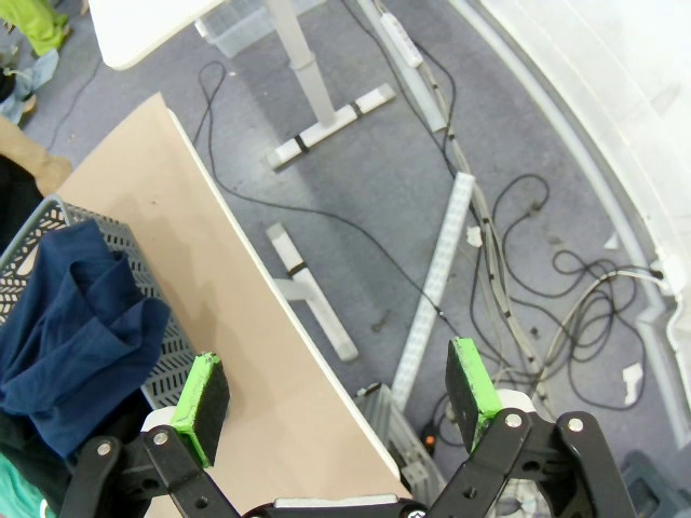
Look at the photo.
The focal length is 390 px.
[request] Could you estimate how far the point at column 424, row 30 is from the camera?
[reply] It's 130.2 cm away.
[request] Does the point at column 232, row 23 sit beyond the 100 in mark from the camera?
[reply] no
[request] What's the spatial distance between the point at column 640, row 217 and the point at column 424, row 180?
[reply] approx 78.7 cm
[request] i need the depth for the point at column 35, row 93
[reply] Its depth is about 158.4 cm.
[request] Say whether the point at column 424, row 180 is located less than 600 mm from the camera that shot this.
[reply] no
